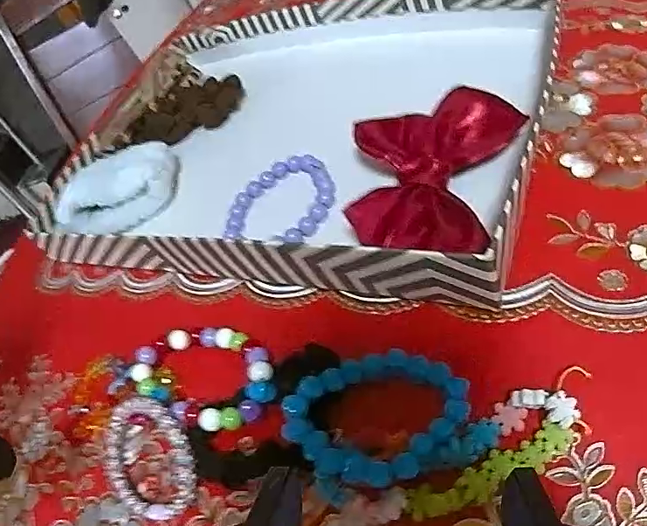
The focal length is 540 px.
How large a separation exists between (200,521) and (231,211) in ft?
0.541

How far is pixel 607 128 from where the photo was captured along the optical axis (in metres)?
0.245

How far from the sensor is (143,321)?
290mm

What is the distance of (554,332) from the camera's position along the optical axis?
191 millimetres

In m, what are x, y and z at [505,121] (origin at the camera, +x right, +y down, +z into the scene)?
(0.083, -0.069, 0.239)

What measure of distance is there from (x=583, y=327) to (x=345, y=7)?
291mm

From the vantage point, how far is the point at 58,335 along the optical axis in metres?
0.319

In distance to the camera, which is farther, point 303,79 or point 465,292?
point 303,79

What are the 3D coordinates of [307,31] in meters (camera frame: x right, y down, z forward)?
(-0.016, -0.182, 0.397)

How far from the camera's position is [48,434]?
0.888 ft

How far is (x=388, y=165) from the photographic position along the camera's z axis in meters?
0.280

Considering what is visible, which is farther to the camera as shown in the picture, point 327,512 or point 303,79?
point 303,79

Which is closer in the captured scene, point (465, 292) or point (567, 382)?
point (567, 382)

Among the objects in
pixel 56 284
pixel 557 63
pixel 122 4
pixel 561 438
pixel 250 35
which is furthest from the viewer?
pixel 122 4

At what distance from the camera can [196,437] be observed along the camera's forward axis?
0.215 metres

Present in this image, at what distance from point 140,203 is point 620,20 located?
341 mm

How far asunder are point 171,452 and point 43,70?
3.405ft

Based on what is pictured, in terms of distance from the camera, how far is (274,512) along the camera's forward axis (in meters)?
0.097

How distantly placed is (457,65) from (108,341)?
26.5cm

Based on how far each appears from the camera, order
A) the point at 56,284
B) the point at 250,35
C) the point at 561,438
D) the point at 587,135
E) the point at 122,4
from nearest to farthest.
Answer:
the point at 561,438
the point at 587,135
the point at 56,284
the point at 250,35
the point at 122,4

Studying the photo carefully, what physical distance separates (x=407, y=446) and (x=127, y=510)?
5.32 inches

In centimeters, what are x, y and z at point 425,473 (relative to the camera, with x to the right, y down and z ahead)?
(3.5, 7.3, 17.5)

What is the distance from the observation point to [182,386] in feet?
0.810
